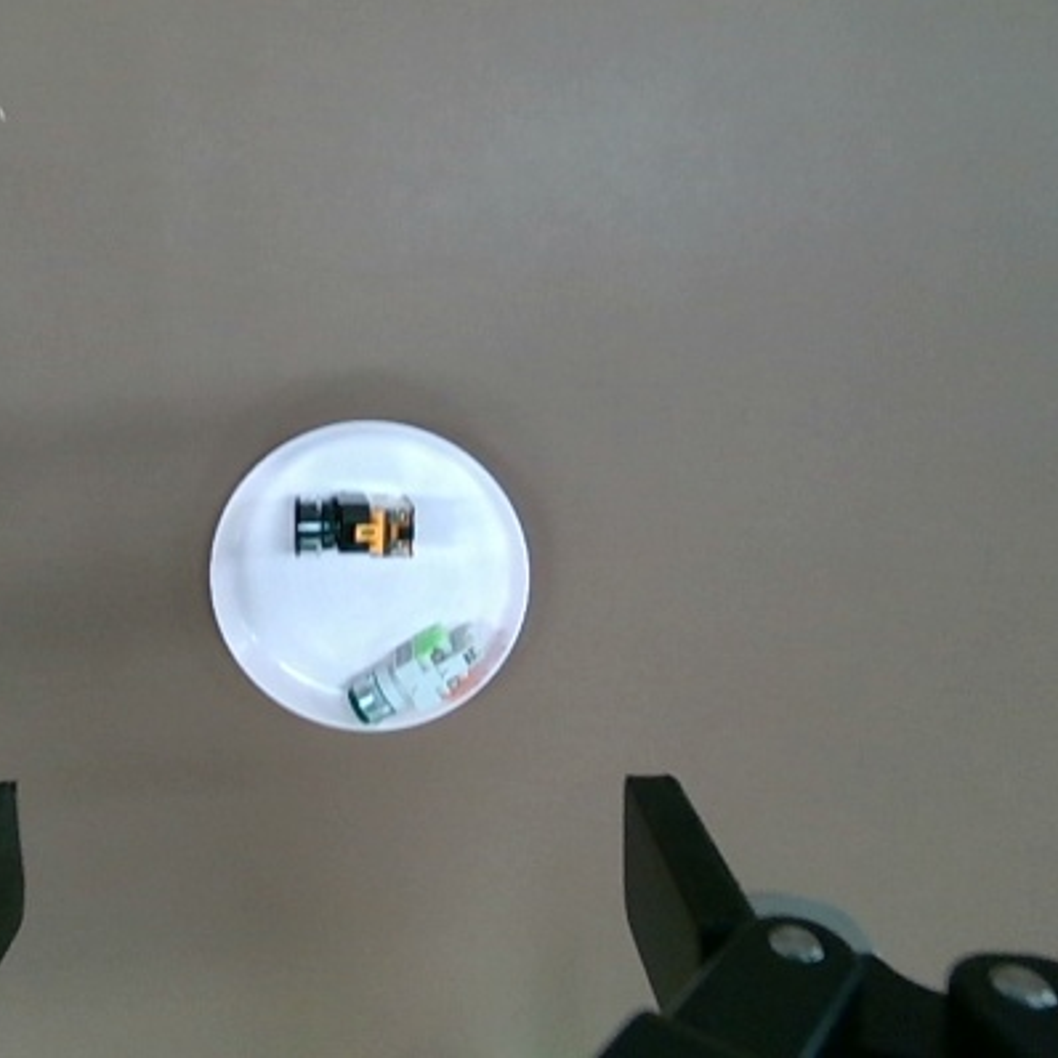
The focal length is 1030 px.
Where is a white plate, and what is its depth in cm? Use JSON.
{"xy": [309, 620], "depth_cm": 61.3}
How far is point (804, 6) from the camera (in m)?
0.558
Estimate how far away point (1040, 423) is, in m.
0.591
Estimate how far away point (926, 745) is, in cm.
62.2
